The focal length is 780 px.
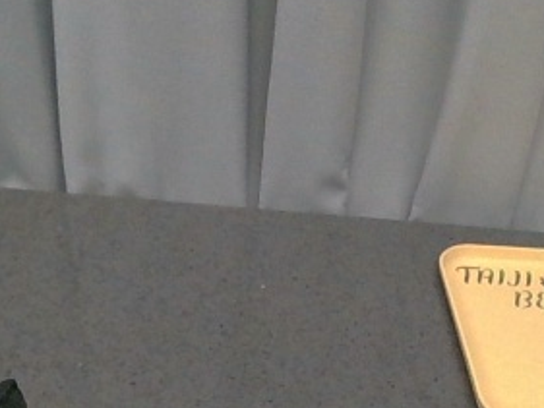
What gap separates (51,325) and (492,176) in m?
0.402

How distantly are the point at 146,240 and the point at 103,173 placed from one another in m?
0.098

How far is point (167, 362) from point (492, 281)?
11.32 inches

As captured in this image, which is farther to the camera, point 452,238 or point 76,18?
point 452,238

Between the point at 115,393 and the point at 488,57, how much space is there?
0.394 metres

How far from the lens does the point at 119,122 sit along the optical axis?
70.3 centimetres

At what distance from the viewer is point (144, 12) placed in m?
0.647

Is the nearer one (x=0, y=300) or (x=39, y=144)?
(x=0, y=300)

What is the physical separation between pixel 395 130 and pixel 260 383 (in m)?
0.279

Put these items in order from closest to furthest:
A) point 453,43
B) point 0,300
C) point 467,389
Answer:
1. point 467,389
2. point 0,300
3. point 453,43

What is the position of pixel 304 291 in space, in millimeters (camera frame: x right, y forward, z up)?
(27, 618, -71)

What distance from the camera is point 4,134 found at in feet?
2.375

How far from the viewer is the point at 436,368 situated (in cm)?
54.0

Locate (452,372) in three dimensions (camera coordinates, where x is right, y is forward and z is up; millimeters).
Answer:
(127, 536, -119)

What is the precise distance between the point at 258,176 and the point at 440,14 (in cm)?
21.4

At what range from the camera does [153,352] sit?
53.8 cm

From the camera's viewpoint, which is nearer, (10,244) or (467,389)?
(467,389)

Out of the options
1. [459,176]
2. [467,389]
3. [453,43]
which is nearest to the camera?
[467,389]

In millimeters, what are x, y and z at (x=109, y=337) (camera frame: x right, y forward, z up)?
(-117, 551, -96)

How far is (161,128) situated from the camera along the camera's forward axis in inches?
27.66

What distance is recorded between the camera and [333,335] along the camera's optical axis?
568mm

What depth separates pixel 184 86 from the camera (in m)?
0.678

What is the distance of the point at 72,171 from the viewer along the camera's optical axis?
0.733m
